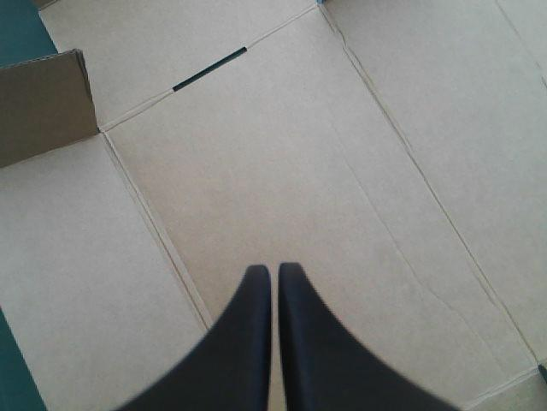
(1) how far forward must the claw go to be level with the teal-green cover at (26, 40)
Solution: roughly 24.3 cm
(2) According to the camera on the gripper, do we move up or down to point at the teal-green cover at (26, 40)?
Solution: up
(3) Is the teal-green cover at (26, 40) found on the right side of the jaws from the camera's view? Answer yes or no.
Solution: no
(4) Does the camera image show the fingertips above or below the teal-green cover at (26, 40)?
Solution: below
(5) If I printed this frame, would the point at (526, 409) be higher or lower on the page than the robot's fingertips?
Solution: lower
